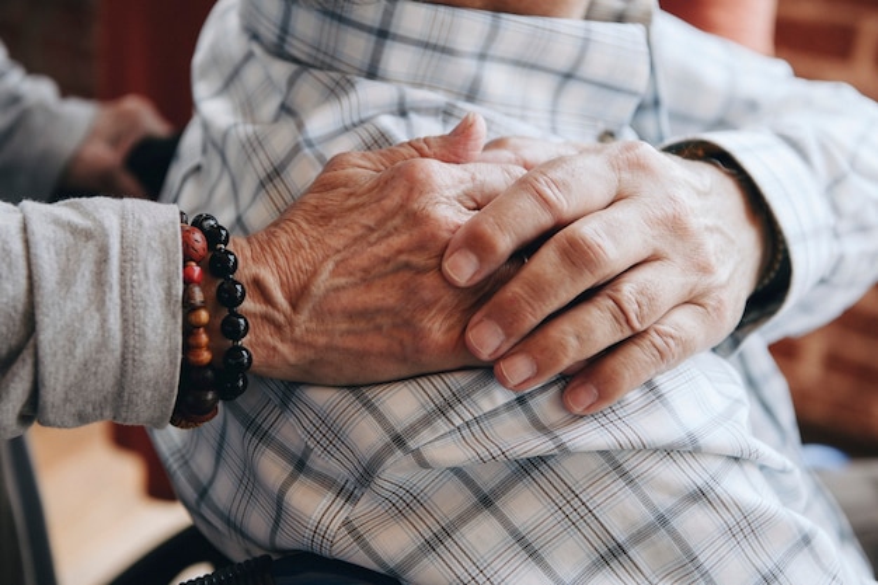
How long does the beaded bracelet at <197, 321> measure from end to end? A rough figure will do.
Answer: ~7cm
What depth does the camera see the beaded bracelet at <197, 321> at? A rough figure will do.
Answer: ~45cm
